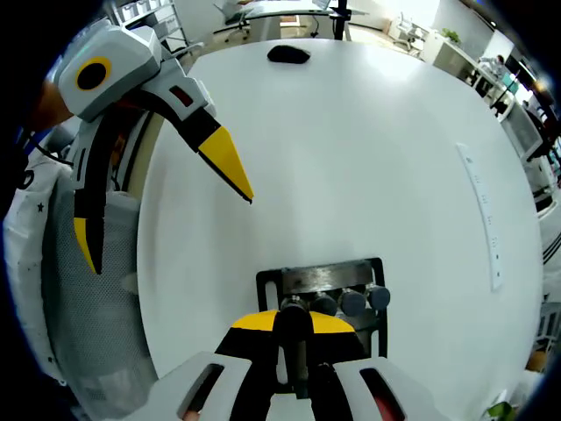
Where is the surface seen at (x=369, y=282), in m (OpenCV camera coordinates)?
(0.068, 0.050, 0.142)

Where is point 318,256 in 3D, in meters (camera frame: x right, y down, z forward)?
(0.031, 0.034, 0.192)

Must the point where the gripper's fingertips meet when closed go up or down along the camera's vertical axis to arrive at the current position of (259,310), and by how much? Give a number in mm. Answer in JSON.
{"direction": "down", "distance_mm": 27}

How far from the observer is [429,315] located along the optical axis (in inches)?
6.57

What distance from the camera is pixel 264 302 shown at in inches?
7.00

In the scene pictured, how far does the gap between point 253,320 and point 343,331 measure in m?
0.045

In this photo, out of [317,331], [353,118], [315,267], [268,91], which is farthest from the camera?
[268,91]

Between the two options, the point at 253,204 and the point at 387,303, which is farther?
the point at 253,204

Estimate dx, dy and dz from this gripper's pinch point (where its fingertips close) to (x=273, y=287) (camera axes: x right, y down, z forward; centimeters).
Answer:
(-2.0, 0.3, 5.8)

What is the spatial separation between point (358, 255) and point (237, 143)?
210 mm

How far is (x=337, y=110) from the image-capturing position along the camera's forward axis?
0.245 metres

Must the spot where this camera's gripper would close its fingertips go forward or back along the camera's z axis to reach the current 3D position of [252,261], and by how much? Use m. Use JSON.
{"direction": "forward", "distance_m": 0.067}

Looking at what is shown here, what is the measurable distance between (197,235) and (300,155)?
160 mm

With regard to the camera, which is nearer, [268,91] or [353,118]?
[353,118]

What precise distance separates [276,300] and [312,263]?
0.054 meters

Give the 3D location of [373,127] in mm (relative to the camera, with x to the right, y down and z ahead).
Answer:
(129, -148, 236)

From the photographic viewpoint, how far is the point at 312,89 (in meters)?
0.261

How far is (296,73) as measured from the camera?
0.911ft

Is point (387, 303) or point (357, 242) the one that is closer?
point (387, 303)

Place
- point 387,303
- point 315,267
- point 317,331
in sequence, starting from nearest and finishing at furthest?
point 317,331 < point 387,303 < point 315,267

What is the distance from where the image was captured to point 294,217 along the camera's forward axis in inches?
8.01

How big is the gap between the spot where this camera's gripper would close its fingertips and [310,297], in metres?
0.020

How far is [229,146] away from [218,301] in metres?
0.160

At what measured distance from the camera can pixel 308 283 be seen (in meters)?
0.144

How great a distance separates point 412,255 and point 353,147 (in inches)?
6.26

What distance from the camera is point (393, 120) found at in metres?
0.242

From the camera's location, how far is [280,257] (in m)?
0.193
